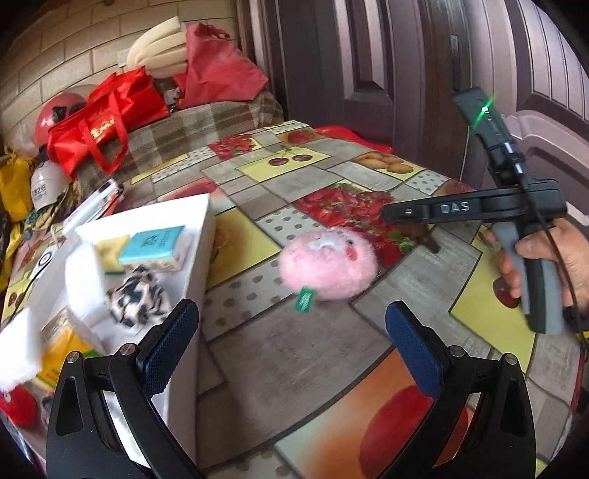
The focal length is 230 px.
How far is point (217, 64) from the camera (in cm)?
51.9
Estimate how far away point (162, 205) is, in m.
0.239
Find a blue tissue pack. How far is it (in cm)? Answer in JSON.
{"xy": [153, 241], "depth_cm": 19.9}
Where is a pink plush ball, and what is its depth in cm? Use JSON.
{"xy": [328, 264], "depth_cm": 15.0}
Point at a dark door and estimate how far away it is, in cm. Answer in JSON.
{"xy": [368, 74], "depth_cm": 57.6}
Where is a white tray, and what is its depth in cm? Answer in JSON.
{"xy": [201, 236], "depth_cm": 18.9}
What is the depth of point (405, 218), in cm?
18.2
